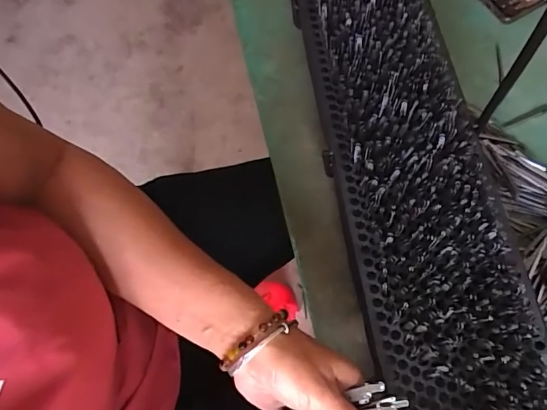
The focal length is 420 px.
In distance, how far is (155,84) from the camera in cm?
138.6

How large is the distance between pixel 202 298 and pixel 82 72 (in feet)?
4.28

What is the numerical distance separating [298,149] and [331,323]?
0.20m

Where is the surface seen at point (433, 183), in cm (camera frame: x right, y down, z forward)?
(14.4, -2.0, 36.0)

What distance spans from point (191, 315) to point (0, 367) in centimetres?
11.1

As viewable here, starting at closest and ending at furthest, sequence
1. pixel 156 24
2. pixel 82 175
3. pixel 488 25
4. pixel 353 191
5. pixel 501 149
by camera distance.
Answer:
pixel 82 175, pixel 353 191, pixel 501 149, pixel 488 25, pixel 156 24

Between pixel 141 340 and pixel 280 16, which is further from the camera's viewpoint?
pixel 280 16

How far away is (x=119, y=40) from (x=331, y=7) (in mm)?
1196

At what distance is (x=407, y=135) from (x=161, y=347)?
0.30 metres

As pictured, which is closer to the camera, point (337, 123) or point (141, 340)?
point (141, 340)

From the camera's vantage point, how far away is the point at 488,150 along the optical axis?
442 millimetres

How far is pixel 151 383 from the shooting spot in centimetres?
38.1

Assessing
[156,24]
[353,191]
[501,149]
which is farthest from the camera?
[156,24]

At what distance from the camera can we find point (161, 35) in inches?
57.17

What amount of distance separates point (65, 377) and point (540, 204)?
0.44 metres

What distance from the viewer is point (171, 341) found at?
41.0 cm

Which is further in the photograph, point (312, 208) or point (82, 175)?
point (312, 208)

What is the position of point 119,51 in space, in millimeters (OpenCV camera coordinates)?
(-479, -492, 1444)

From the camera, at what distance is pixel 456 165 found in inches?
14.28

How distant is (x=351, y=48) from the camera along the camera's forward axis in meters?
0.43

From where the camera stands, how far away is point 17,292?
0.819 feet

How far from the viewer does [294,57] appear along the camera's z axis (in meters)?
0.53

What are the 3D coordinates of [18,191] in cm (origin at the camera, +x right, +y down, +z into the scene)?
(-17.0, -0.9, 31.6)
